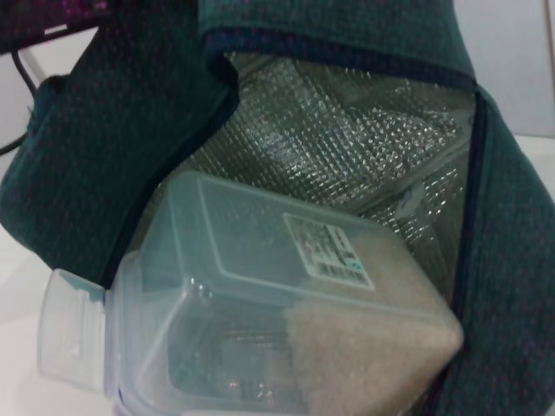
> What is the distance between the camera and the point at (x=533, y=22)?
Roughly 297 mm.
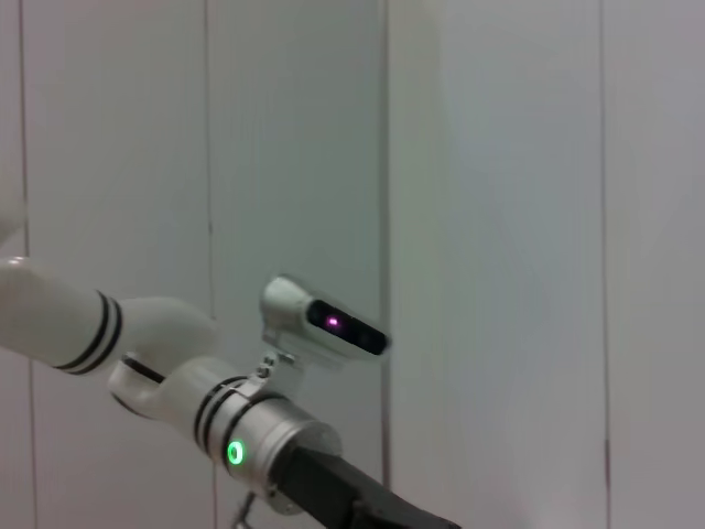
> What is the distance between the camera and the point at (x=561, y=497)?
Roughly 673 mm.
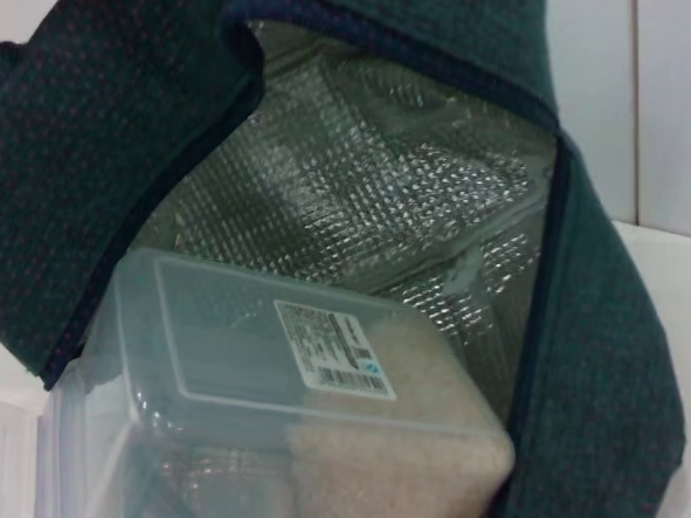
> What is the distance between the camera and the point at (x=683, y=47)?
Roughly 289 mm.
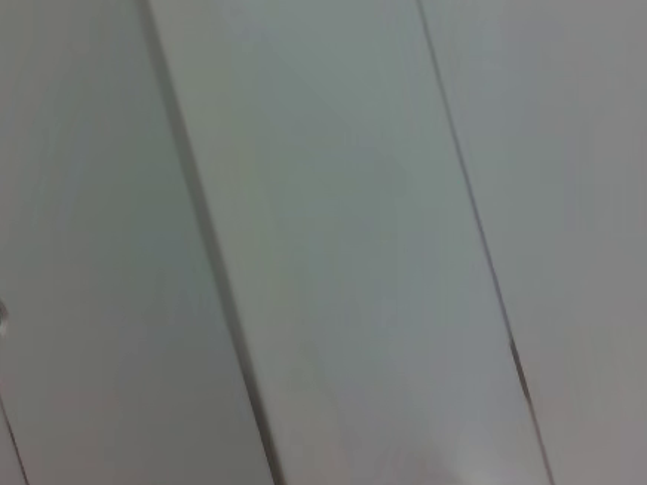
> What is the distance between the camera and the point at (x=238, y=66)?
Roughly 880 mm.
